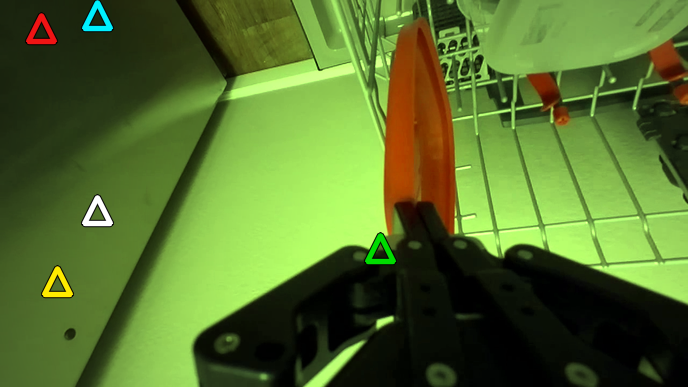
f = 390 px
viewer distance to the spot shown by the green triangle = 14.0 centimeters
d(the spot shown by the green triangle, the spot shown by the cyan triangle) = 72.2 centimeters
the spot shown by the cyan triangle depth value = 64.2 centimeters
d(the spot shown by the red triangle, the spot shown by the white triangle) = 26.0 centimeters
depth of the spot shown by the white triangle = 58.6 centimeters
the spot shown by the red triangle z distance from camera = 54.1 centimeters
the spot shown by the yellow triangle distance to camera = 51.0 centimeters
